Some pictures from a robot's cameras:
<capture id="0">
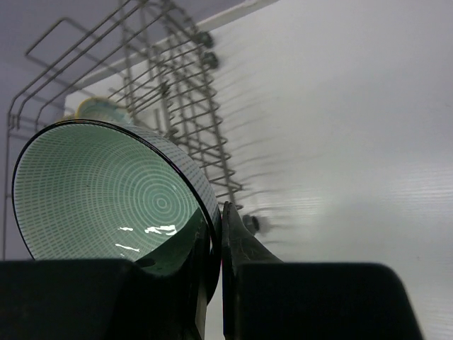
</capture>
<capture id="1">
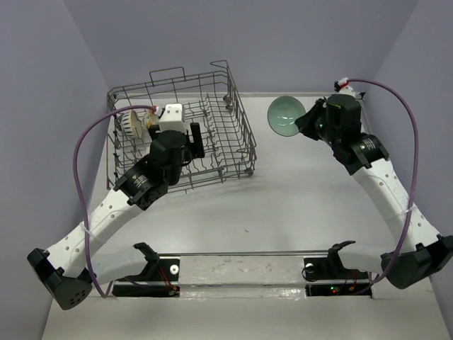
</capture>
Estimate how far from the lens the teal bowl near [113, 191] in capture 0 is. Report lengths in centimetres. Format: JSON {"estimate_cm": 17.2}
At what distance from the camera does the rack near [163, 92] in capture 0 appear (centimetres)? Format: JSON {"estimate_cm": 57.1}
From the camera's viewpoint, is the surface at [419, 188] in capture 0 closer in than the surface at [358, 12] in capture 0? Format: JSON {"estimate": true}
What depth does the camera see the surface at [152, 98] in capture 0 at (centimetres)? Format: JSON {"estimate_cm": 58.6}
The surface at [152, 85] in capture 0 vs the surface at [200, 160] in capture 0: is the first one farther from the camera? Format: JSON {"estimate": true}
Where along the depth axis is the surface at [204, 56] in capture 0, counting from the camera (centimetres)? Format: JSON {"estimate_cm": 53.2}
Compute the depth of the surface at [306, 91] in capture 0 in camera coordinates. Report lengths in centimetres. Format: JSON {"estimate_cm": 45.6}
